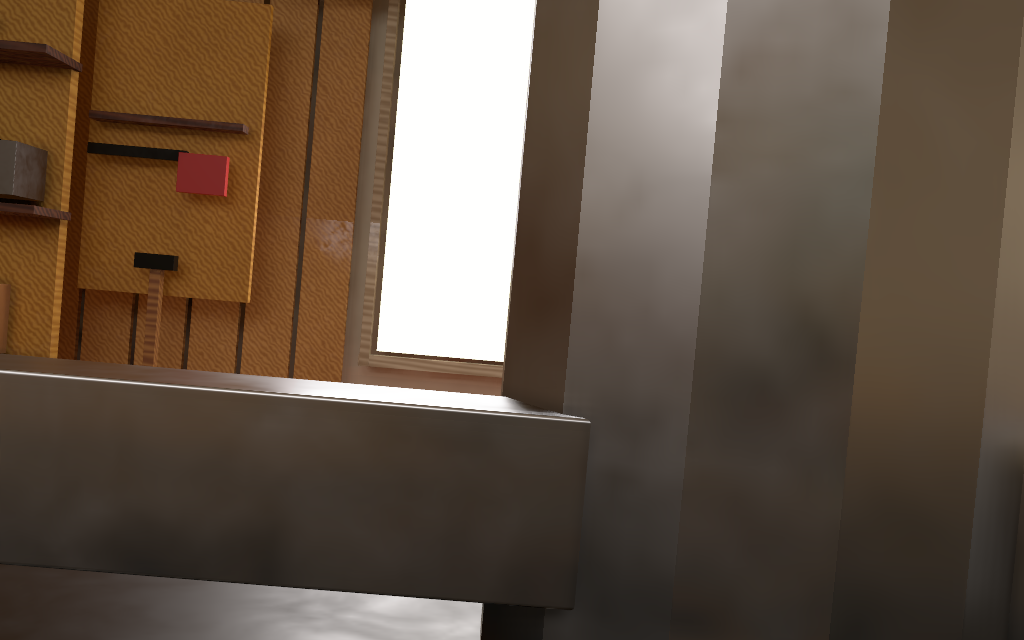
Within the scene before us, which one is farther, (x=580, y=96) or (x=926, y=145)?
(x=580, y=96)

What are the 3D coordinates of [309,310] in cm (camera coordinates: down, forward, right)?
(-4.8, 460.6, -102.9)

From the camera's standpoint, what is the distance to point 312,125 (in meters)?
4.720

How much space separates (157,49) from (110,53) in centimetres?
21.9

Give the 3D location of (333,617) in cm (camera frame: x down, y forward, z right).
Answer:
(15.8, 48.0, -9.5)

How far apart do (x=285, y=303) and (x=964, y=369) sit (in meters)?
4.461

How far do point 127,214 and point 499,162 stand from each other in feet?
5.946

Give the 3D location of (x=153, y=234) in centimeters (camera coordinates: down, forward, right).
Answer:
(-40.1, 425.4, -168.3)

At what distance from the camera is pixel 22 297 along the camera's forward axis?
155.07 inches

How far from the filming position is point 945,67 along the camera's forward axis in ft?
1.104

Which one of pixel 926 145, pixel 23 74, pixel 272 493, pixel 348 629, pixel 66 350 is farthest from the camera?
pixel 66 350

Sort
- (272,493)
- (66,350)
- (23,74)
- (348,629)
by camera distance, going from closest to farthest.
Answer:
(272,493)
(348,629)
(23,74)
(66,350)

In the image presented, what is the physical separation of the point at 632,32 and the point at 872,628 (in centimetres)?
24.9

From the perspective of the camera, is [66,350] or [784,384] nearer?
[784,384]

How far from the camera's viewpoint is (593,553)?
369mm

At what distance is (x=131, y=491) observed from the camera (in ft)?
1.212

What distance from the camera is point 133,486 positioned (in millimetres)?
369

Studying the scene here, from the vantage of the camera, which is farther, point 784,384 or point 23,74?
point 23,74

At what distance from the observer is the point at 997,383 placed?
1.158 ft

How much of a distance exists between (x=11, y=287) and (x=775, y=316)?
4.258m

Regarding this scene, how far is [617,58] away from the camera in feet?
1.215

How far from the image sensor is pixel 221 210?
13.965ft

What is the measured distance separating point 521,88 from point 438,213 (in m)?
0.769
